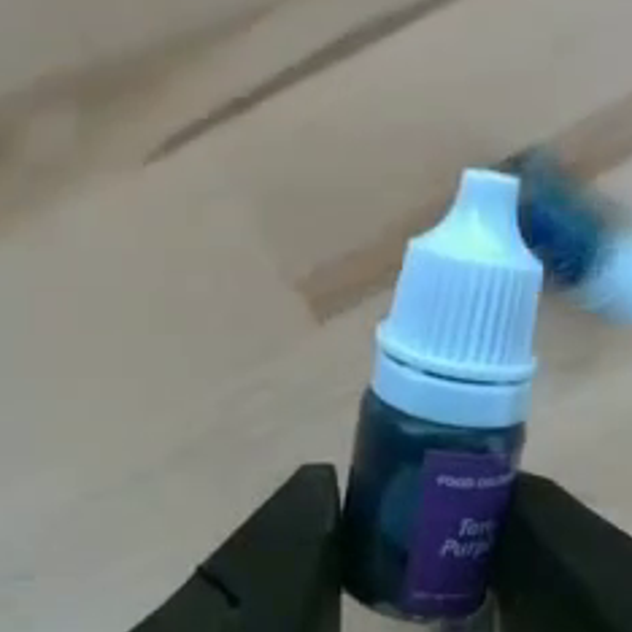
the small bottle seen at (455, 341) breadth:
16 millimetres
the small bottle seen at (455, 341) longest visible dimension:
48 millimetres
